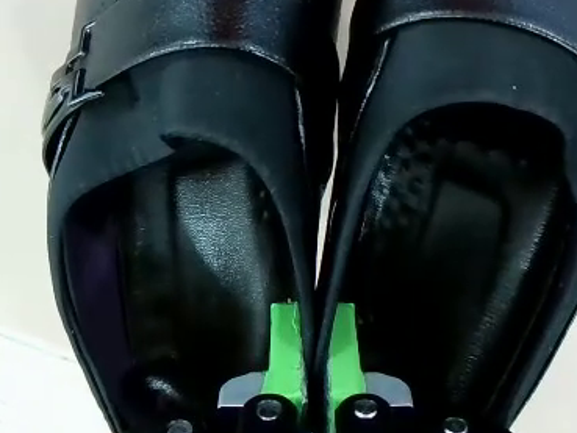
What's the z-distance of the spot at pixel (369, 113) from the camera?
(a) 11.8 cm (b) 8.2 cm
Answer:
a
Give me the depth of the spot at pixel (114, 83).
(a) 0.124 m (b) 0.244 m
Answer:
a
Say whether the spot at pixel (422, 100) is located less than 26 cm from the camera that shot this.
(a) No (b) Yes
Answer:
b
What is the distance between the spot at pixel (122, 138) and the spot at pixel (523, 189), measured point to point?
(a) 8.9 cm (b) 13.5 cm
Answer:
a
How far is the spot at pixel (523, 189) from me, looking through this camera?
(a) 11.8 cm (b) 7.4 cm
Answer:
a
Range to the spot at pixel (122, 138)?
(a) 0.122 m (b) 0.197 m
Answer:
a
